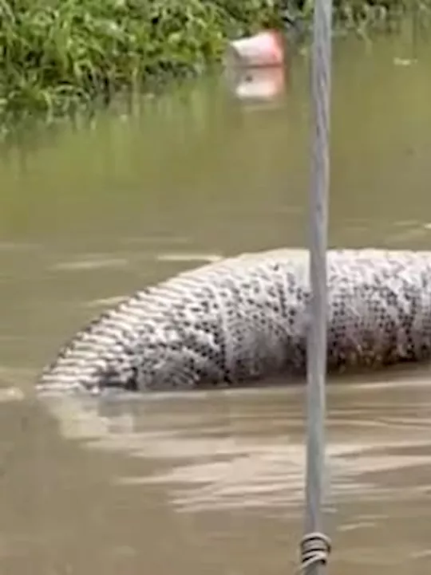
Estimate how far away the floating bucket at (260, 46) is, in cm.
2926.6
